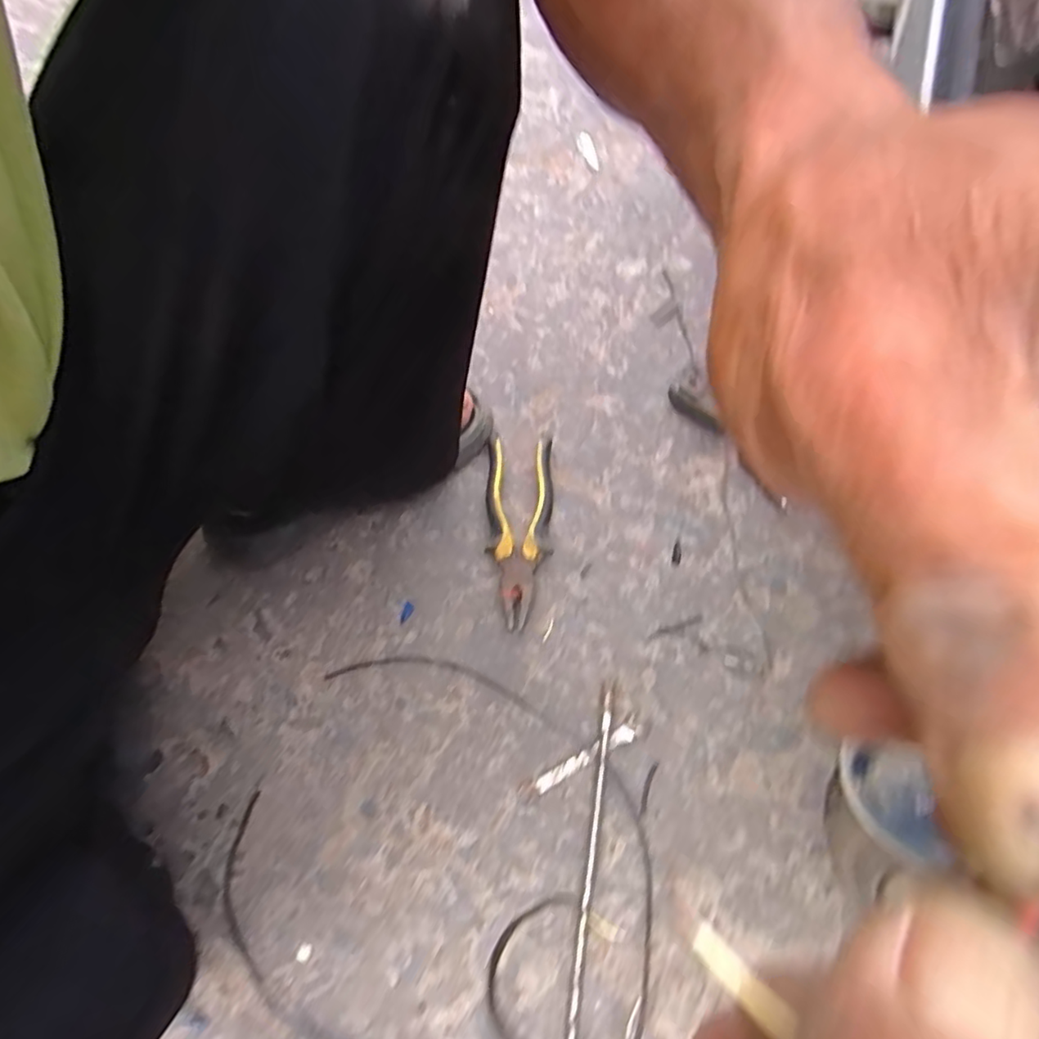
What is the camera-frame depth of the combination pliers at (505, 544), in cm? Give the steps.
Edge pixels: (549, 435), (512, 632)
True span across the view ≈ 18.4 cm
Apparent span = sqrt((549 - 512)^2 + (632 - 435)^2) = 200 px
Focal length ≈ 600 px
Depth = focal length * true span / apparent span = 600 * 18.4 / 200 = 55.2 cm
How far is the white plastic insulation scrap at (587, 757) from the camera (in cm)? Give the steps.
Edge pixels: (532, 790), (635, 727)
True span across the view ≈ 9.8 cm
Apparent span = sqrt((635 - 532)^2 + (790 - 727)^2) = 121 px
Depth = focal length * true span / apparent span = 600 * 9.8 / 121 = 48.6 cm
